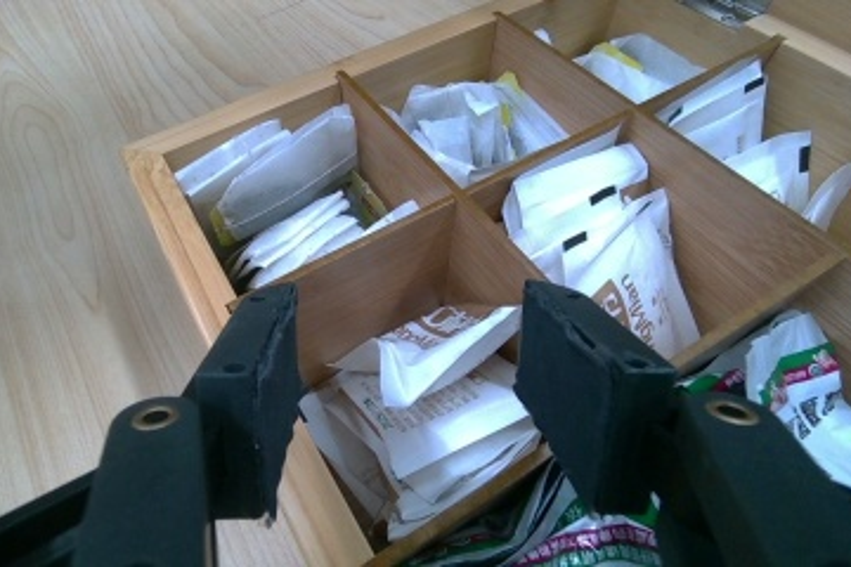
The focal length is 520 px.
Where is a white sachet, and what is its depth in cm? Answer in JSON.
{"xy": [291, 173], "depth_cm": 17.8}
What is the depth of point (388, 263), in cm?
15.3
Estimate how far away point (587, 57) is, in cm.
22.8
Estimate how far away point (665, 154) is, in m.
0.161
